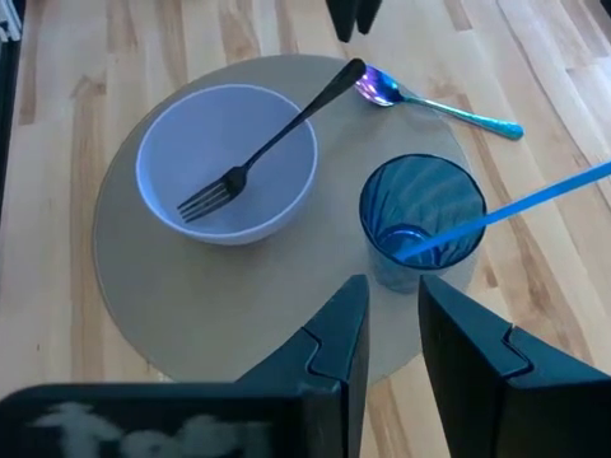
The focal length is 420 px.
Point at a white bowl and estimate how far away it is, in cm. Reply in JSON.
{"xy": [214, 127], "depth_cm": 38.1}
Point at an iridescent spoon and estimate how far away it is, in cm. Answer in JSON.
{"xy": [378, 87], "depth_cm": 45.1}
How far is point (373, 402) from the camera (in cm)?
33.9
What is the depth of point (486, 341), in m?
0.071
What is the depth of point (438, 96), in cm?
47.0
